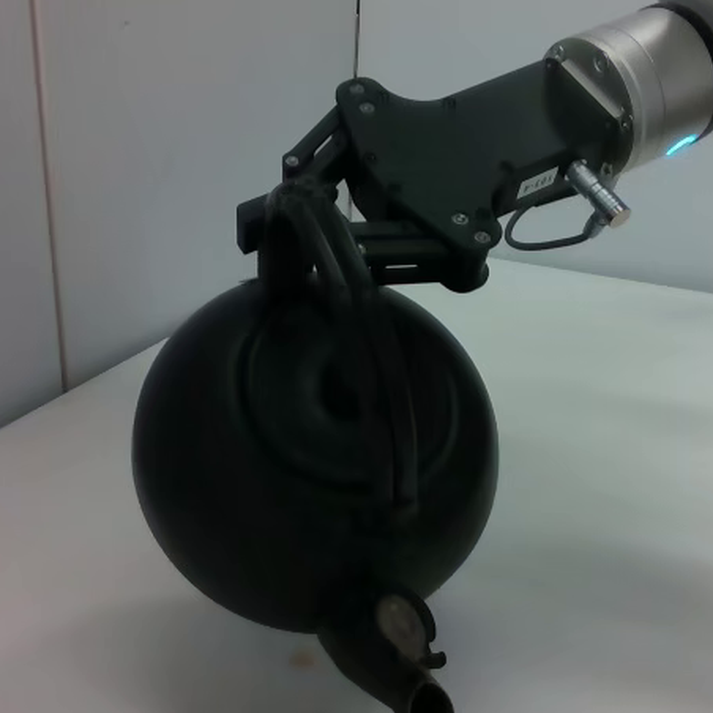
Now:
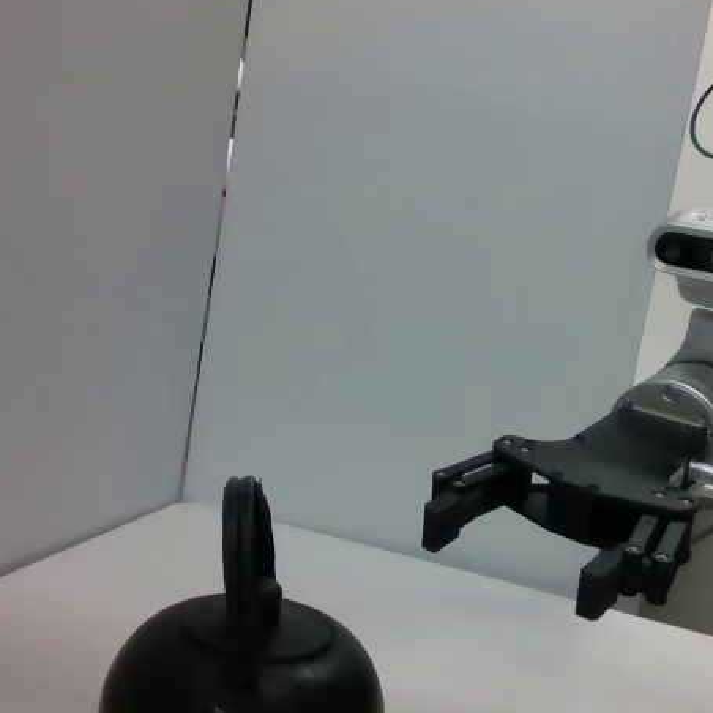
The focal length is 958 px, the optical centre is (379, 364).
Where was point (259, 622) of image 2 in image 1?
moved
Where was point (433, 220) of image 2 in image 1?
out of view
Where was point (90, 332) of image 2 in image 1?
[248, 65]
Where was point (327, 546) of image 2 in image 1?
[503, 270]
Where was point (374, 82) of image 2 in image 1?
out of view
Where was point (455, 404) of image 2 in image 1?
hidden
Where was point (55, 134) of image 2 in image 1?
out of view
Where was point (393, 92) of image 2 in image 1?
out of view
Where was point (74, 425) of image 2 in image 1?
[246, 166]
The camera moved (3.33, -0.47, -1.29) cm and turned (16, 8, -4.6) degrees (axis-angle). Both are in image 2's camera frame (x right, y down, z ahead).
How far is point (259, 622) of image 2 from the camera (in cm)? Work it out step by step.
Match in image 1: it moved, so can't triangulate
Estimated depth ≈ 41.4 cm
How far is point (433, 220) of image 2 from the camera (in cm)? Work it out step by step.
Match in image 1: out of view, so can't triangulate
Estimated depth ≈ 84.4 cm
